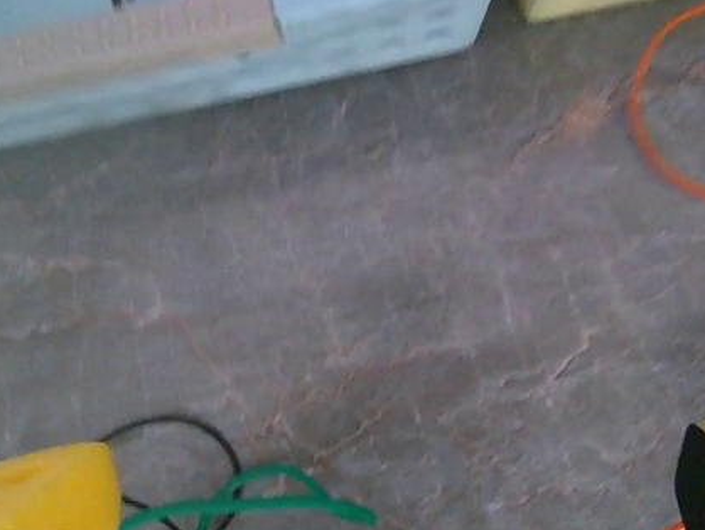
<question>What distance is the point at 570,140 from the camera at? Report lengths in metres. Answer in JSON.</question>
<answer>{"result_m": 0.217}</answer>
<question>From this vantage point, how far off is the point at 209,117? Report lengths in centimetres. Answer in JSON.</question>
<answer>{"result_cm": 22.6}</answer>
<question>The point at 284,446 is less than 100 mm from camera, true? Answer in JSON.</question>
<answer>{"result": false}</answer>
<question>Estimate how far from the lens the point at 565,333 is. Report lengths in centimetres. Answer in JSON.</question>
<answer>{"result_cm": 21.3}</answer>
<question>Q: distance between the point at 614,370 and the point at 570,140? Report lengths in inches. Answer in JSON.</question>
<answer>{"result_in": 3.0}</answer>
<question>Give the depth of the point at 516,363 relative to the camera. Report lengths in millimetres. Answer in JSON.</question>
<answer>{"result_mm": 213}</answer>
